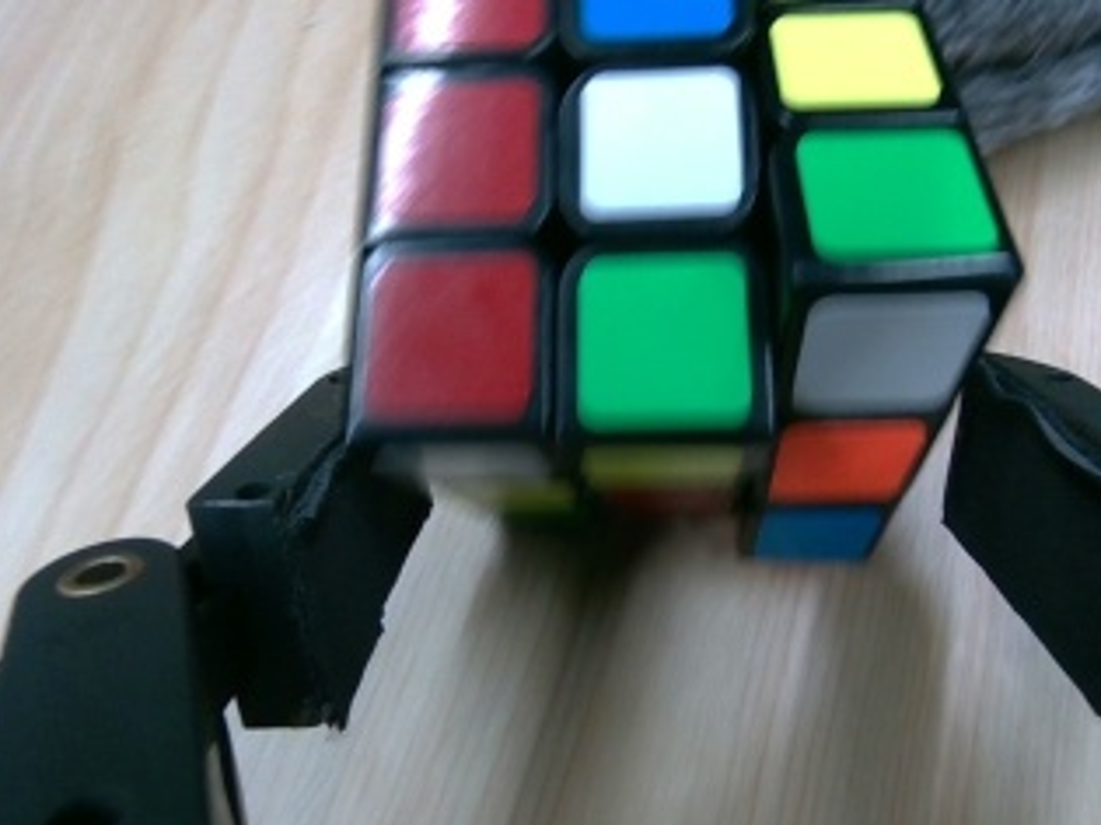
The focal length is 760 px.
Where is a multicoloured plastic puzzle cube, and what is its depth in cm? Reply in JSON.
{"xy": [693, 270], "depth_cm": 7.2}
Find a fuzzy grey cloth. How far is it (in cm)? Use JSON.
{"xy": [1050, 57], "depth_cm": 13.3}
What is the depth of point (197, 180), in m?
0.145
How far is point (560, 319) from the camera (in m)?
0.071
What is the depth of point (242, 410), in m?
0.125
